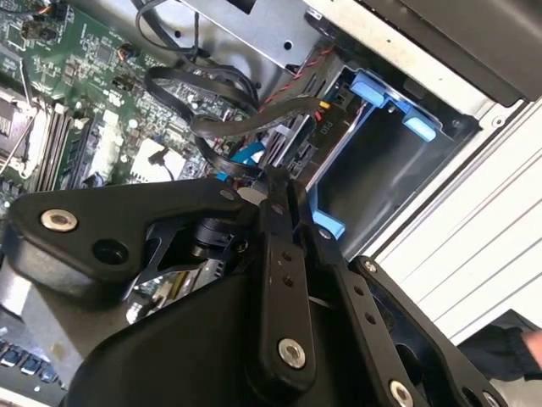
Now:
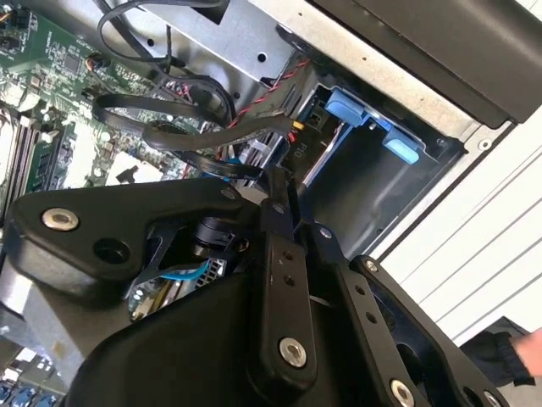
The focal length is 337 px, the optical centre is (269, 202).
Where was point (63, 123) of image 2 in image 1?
[93, 110]
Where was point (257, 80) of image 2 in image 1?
[283, 67]
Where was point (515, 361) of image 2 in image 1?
[525, 356]
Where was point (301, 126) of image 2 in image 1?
[328, 106]
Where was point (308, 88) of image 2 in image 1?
[333, 72]
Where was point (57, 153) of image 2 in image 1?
[86, 139]
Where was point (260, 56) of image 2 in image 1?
[286, 44]
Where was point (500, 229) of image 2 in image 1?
[512, 219]
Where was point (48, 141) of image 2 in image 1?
[80, 127]
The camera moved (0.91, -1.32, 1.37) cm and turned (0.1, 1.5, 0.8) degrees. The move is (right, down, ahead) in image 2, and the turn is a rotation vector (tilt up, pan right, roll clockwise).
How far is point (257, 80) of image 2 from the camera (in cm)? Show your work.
In image 1: (283, 67)
Lens distortion: small
With the camera's turn undone = (283, 67) rotated by (-0.1, -1.5, -0.8) degrees = (272, 68)
Shift in x = 272 - 257 = 15 px
Pixels from centre = 272 - 269 = 3 px
Depth = (focal length * move right - pixels from centre * move ahead) / shift = (337 * 0.91 - 3 * 1.37) / 15 = (306.67 - 4.11) / 15 = 302.56 / 15 = 20.2 cm
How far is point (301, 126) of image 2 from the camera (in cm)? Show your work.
In image 1: (328, 106)
Lens distortion: small
With the camera's turn undone = (328, 106) rotated by (-0.1, -1.5, -0.8) degrees = (318, 106)
Shift in y = 106 - 126 = -20 px
Pixels from centre = 106 - 202 = -96 px
Depth = (focal length * move down - pixels from centre * move ahead) / shift = (337 * (-1.32) - (-96) * 1.37) / (-20) = (-444.84 - (-131.52)) / (-20) = -313.32 / (-20) = 15.7 cm
